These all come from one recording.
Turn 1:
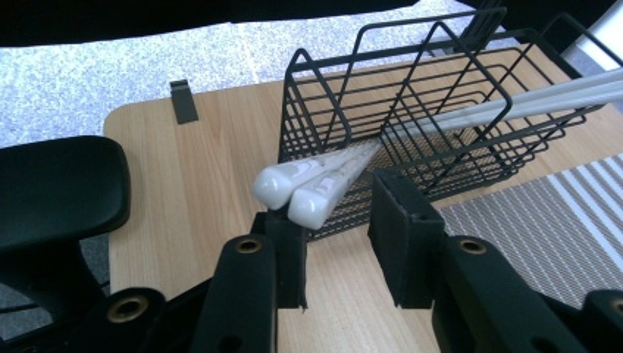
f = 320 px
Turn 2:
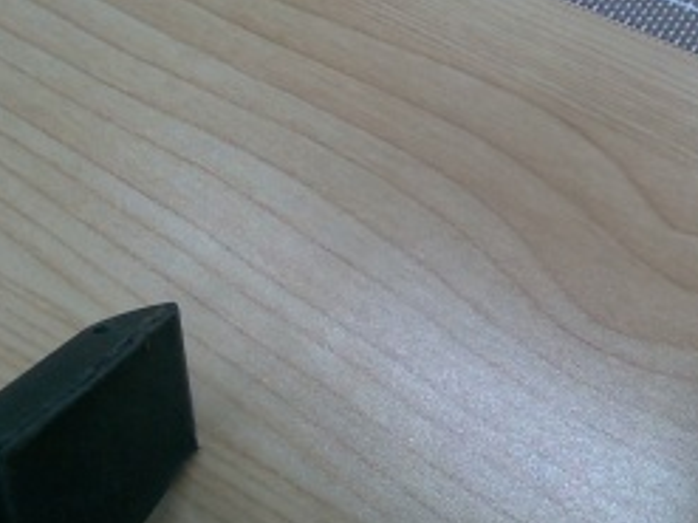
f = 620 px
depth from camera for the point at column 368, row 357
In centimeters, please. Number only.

10.2

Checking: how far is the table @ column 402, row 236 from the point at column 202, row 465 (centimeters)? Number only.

5.1

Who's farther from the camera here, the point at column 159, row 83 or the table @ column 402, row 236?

point at column 159, row 83

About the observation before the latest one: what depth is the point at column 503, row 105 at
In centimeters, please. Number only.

23.5

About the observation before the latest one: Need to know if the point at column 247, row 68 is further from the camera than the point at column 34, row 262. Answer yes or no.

Yes

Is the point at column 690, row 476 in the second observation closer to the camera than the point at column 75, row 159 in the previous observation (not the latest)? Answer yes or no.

Yes

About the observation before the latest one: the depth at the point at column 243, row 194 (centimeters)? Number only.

28.7

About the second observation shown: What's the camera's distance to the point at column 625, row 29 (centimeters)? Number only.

13.1

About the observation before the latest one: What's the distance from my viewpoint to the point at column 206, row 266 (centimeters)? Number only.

25.1

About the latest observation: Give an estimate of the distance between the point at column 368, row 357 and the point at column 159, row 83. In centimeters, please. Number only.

7.8

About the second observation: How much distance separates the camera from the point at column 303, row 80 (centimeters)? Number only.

13.4

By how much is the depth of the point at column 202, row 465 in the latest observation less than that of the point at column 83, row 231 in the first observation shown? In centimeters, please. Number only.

14.0

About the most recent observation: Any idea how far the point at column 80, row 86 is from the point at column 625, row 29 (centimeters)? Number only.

11.9

